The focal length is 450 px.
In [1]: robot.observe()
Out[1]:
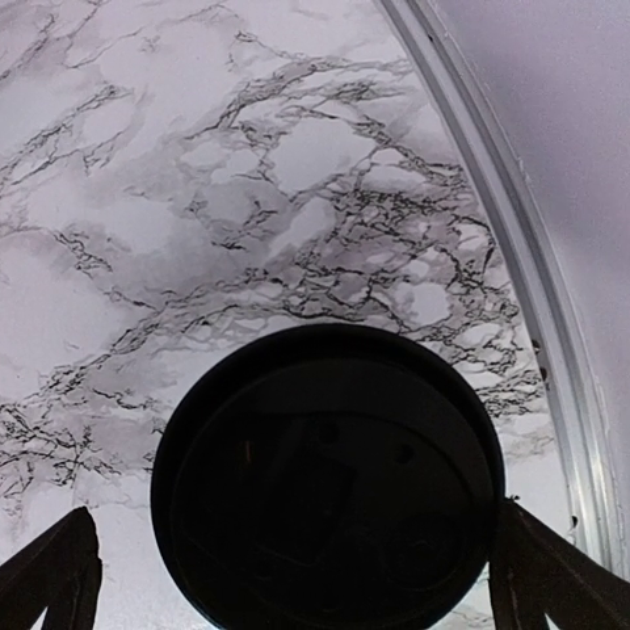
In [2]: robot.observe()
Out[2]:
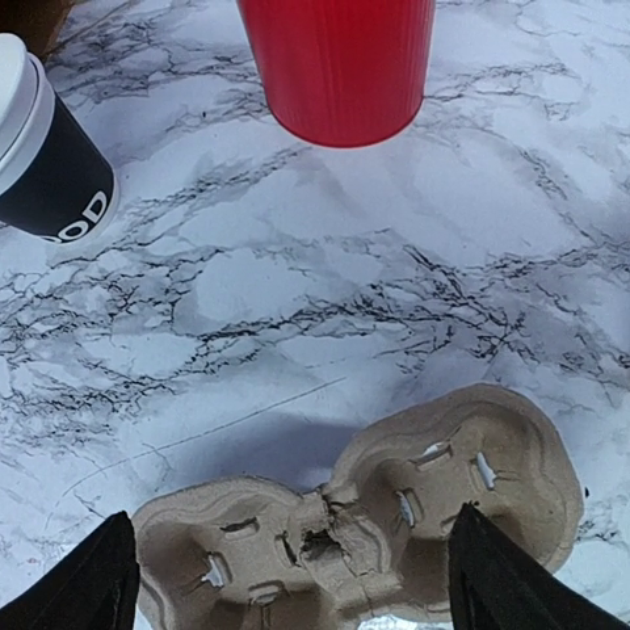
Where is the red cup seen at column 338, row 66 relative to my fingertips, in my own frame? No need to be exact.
right: 2 cm, then up: 11 cm, then forward: 16 cm
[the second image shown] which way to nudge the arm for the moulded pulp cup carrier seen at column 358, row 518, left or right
right
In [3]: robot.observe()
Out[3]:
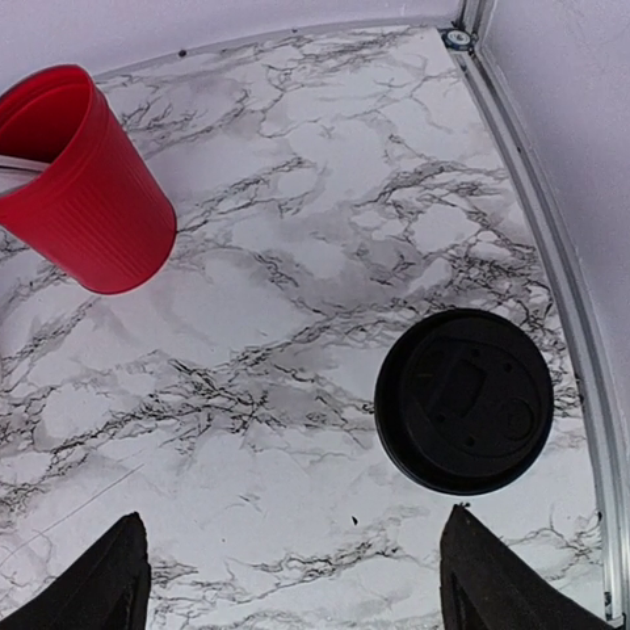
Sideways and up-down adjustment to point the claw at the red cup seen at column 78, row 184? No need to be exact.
left: 12 cm, then up: 5 cm
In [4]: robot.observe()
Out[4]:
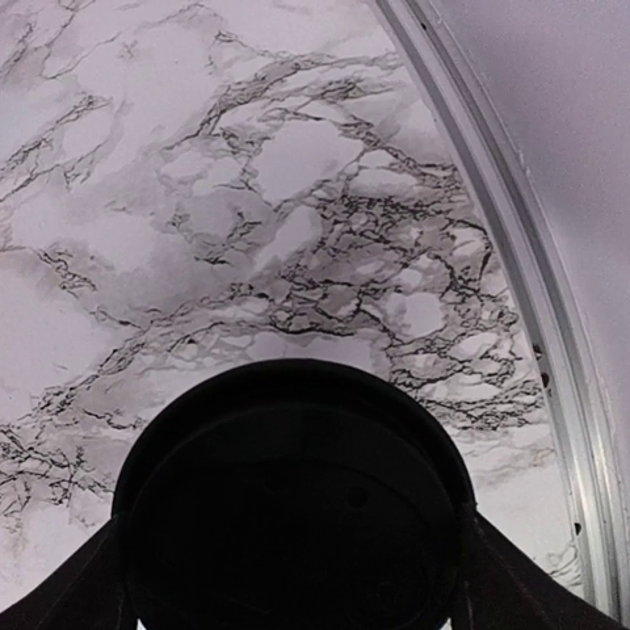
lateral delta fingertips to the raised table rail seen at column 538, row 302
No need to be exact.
right: 14 cm
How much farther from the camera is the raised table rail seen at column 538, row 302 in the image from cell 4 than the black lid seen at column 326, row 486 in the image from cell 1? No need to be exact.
14 cm
